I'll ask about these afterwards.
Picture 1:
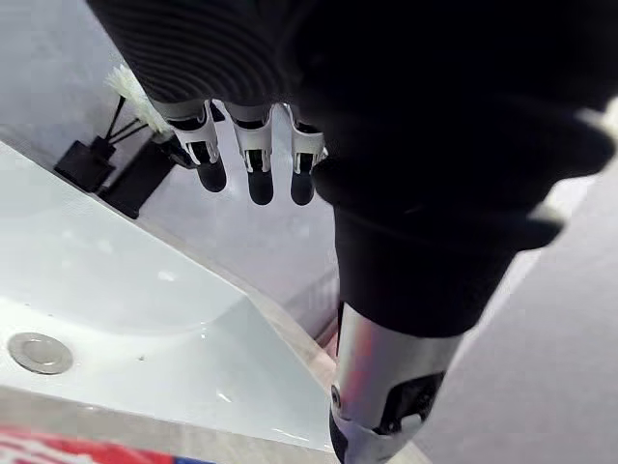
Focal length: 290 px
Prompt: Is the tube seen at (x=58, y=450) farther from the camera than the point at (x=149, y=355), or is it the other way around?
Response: The point at (x=149, y=355).

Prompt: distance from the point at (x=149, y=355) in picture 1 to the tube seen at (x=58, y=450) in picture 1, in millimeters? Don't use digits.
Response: Two hundred sixteen millimetres.

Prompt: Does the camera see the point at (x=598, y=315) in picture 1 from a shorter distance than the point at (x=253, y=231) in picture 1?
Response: Nope.

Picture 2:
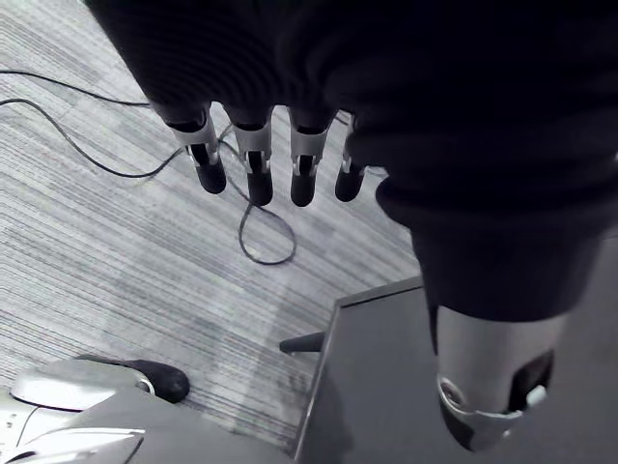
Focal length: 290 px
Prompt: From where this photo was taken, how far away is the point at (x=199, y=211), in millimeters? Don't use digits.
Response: Six hundred eighteen millimetres.

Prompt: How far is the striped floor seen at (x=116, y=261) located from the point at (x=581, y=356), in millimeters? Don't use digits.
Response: Six hundred thirty millimetres.

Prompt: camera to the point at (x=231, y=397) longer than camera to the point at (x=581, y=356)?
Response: Yep.

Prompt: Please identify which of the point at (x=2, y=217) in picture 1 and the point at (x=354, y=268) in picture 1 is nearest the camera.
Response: The point at (x=354, y=268) in picture 1.

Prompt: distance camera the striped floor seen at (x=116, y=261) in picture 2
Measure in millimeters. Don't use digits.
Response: Five hundred twenty-eight millimetres.

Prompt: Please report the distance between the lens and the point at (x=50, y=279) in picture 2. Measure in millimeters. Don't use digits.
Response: Four hundred eighty millimetres.

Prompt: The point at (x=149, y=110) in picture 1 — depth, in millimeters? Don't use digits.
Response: Three hundred thirty-nine millimetres.

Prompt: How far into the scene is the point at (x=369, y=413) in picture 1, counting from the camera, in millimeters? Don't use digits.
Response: Eighty-seven millimetres.

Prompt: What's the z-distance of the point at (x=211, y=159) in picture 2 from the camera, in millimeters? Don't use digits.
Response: One hundred forty-two millimetres.

